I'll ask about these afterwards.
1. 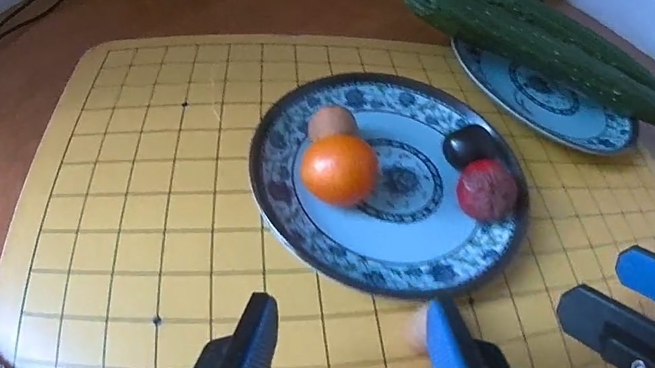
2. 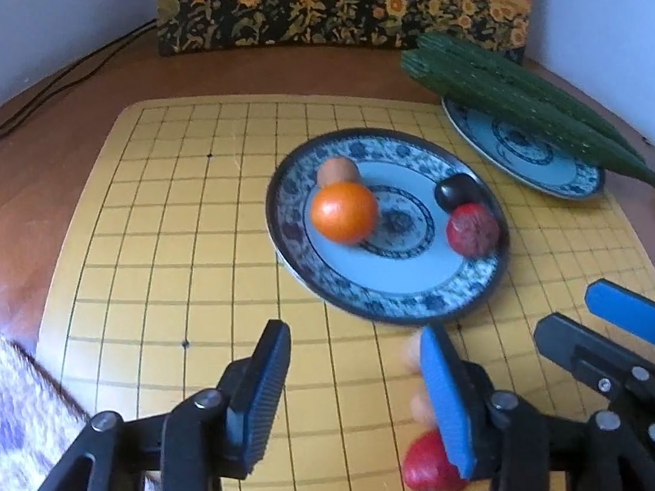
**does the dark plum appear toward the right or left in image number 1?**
right

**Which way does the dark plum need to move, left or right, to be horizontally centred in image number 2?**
left

